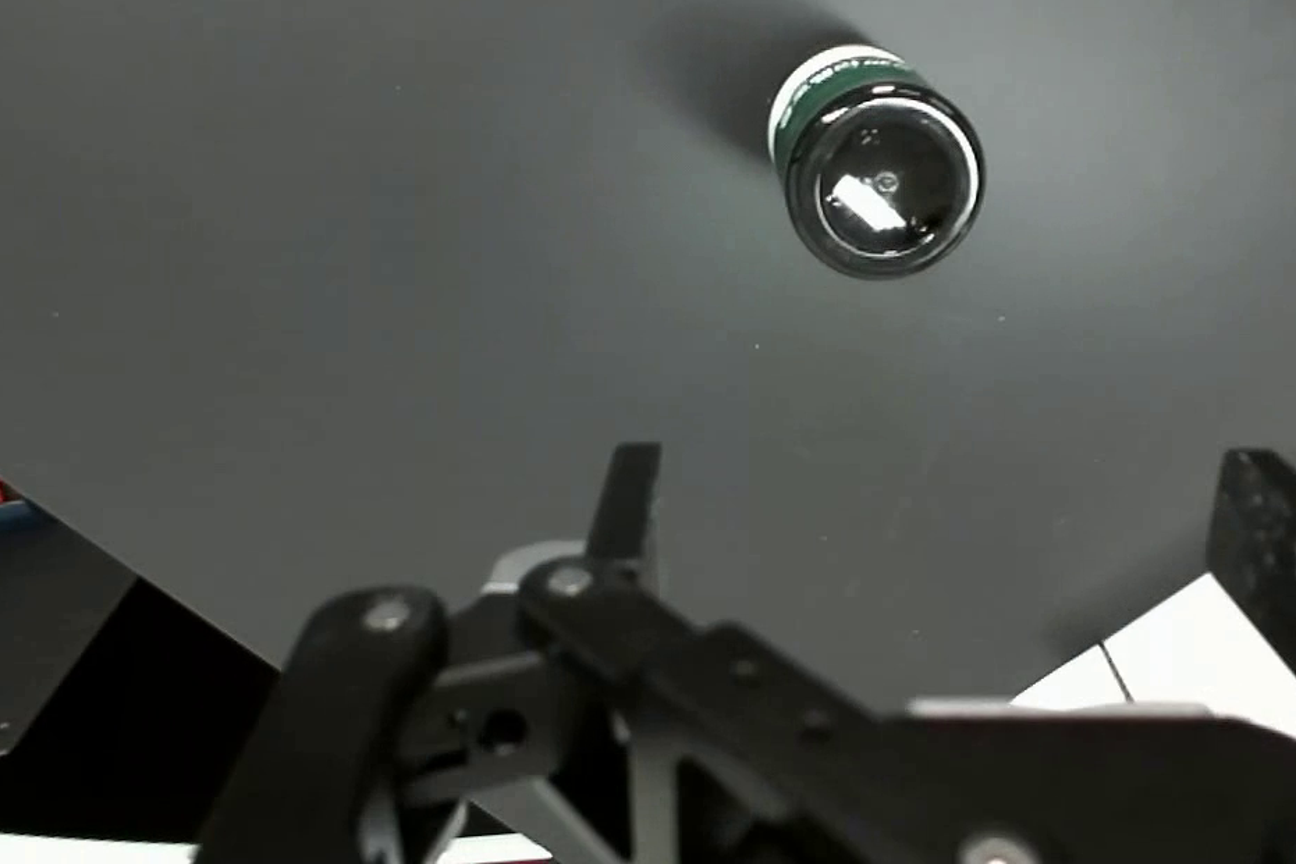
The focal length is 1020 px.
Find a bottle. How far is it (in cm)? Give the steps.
Location: (876, 152)
Edges: (799, 232), (938, 94)
Apparent size = √((938 - 799)² + (232 - 94)²) = 196 px
Actual size ≈ 6.0 cm
Distance = focal length · actual size / apparent size = 1020 · 6.0 / 196 = 31.2 cm
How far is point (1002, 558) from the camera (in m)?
0.53
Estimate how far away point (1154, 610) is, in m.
0.56
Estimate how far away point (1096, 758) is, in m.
0.09
